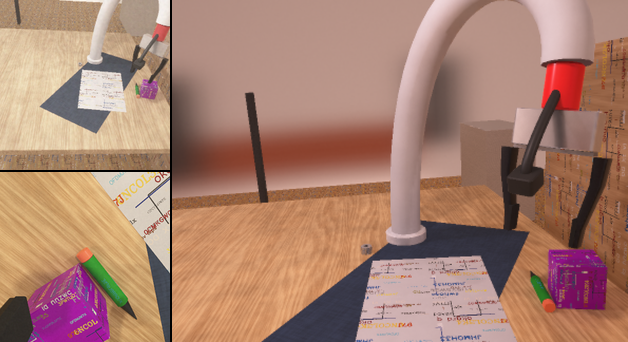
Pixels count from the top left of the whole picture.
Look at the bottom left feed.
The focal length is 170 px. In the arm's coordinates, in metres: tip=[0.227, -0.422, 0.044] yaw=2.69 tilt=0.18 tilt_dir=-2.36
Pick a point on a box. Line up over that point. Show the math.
Box: at (67, 318)
Spot straight below the gripper: (99, 259)
Gap right in the image ≈ -0.028 m
Gap up in the image ≈ -0.032 m
Image right, in the arm's axes = (cos(yaw), sin(yaw)) = (cos(2.69), sin(2.69)) = (-0.900, 0.436)
Image up, in the arm's axes = (-sin(yaw), cos(yaw)) = (-0.436, -0.900)
Move = gap right * image right + gap up * image up = -0.028 * (-0.900, 0.436) + (-0.032) * (-0.436, -0.900) = (0.039, 0.017) m
Goal = tip + move = (0.227, -0.422) + (0.039, 0.017) = (0.266, -0.405) m
Length of the move = sqrt(0.039^2 + 0.017^2) = 0.043 m
Already lined up (within 0.02 m)? 0.043 >= 0.02, so no
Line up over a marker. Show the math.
Marker: at (105, 280)
Spot straight below the gripper: (99, 259)
Gap right in the image ≈ 0.008 m
Gap up in the image ≈ -0.021 m
Image right, in the arm's axes = (cos(yaw), sin(yaw)) = (cos(2.69), sin(2.69)) = (-0.900, 0.436)
Image up, in the arm's axes = (-sin(yaw), cos(yaw)) = (-0.436, -0.900)
Move = gap right * image right + gap up * image up = 0.008 * (-0.900, 0.436) + (-0.021) * (-0.436, -0.900) = (0.002, 0.022) m
Goal = tip + move = (0.227, -0.422) + (0.002, 0.022) = (0.229, -0.400) m
Length of the move = sqrt(0.002^2 + 0.022^2) = 0.022 m
Already lined up (within 0.02 m)? 0.022 >= 0.02, so no
